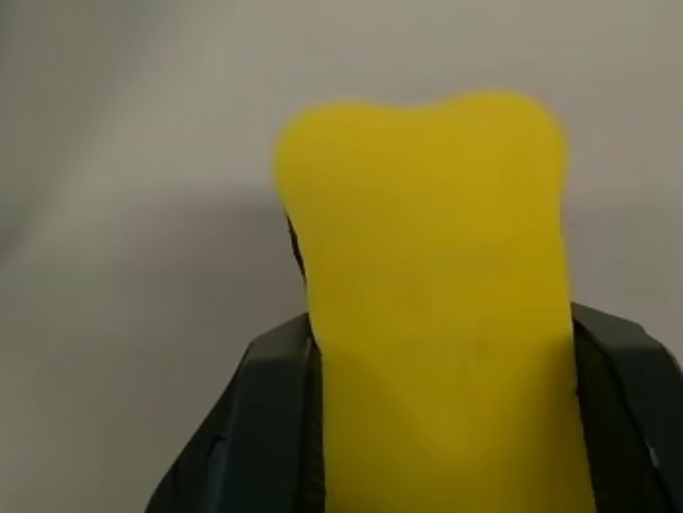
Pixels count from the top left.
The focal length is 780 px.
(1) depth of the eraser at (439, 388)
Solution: Depth: 8.3 centimeters.
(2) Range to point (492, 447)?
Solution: About 8.1 centimeters from the camera.
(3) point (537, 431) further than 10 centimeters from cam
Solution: No.
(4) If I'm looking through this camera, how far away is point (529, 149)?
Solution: Approximately 9.5 centimeters.
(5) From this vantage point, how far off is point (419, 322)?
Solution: Depth: 8.6 centimeters.
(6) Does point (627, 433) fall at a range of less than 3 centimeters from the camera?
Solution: No.
